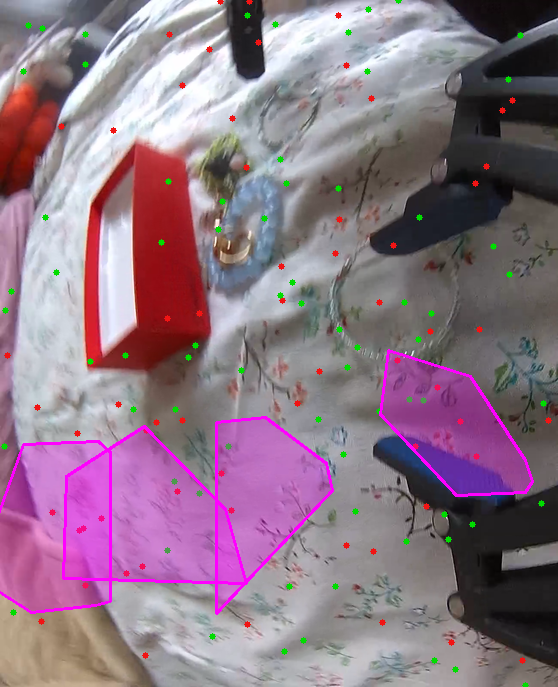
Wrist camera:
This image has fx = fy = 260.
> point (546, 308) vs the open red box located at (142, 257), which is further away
the open red box located at (142, 257)
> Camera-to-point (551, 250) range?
4.1in
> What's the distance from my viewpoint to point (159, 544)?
9.1in
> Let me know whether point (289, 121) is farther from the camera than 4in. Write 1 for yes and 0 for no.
1
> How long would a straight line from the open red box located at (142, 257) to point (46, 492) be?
16.1in
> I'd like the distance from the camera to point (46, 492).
12.7in
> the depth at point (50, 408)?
12.9in
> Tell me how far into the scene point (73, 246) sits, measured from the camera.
14.6in
